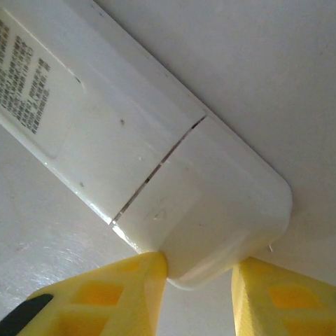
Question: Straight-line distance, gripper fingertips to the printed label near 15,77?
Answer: ~8.1 centimetres

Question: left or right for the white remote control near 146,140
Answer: left

